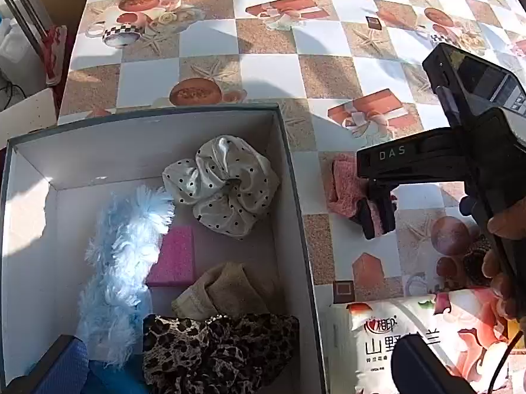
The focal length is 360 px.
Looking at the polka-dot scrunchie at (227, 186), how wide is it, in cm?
approximately 7.0 centimeters

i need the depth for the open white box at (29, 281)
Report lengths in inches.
approximately 9.7 inches

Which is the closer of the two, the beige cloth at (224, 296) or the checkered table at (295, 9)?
the beige cloth

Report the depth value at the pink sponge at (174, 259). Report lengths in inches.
approximately 11.3 inches

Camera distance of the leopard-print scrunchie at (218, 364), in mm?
approximately 218 millimeters

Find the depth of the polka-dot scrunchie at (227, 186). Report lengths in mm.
approximately 294 millimeters

